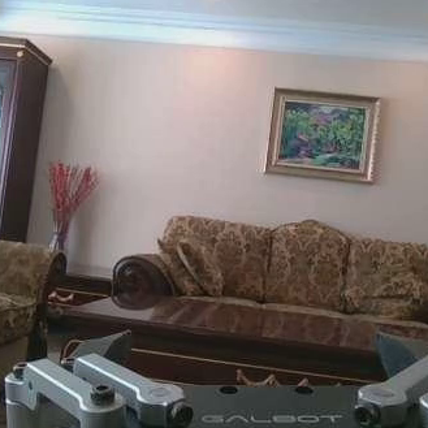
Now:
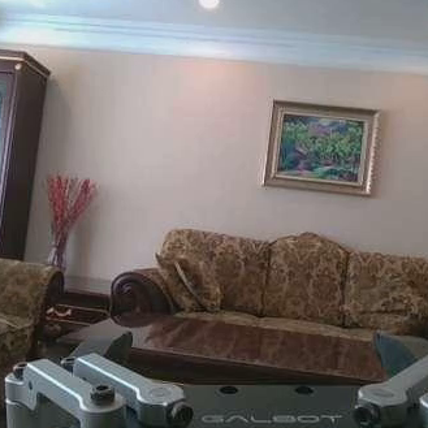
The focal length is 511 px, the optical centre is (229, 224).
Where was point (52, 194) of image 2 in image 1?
[54, 182]
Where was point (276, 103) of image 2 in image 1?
[277, 91]
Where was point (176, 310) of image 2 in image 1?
[178, 294]
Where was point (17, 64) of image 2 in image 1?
[19, 51]
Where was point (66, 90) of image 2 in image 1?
[68, 79]
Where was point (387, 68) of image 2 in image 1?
[388, 55]
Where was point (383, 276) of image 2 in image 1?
[384, 262]
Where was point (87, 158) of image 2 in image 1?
[89, 146]
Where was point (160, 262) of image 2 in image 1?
[162, 247]
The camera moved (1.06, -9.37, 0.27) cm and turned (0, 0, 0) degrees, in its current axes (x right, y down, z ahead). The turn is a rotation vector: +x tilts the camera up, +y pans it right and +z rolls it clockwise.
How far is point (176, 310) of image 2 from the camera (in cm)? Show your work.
Match in image 1: (178, 294)
Lens distortion: small
With the camera's turn undone = (178, 294) rotated by (0, 0, 0) degrees = (178, 294)
Shift in y = 294 − 310 = -16 px
Pixels from centre = 294 − 224 = 70 px
Depth = (focal length × move down − pixels from centre × move ahead) / shift = (511 × (-9.37) − 70 × 0.27) / (-16) = (-4788.07 − 18.9) / (-16) = -4806.97 / (-16) = 300.4 cm
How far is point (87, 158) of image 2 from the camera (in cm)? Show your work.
Match in image 1: (89, 146)
Lens distortion: small
With the camera's turn undone = (89, 146) rotated by (0, 0, 0) degrees = (89, 146)
Shift in y = 146 − 158 = -12 px
Pixels from centre = 146 − 224 = -78 px
Depth = (focal length × move down − pixels from centre × move ahead) / shift = (511 × (-9.37) − (-78) × 0.27) / (-12) = (-4788.07 − (-21.06)) / (-12) = -4767.01 / (-12) = 397.3 cm
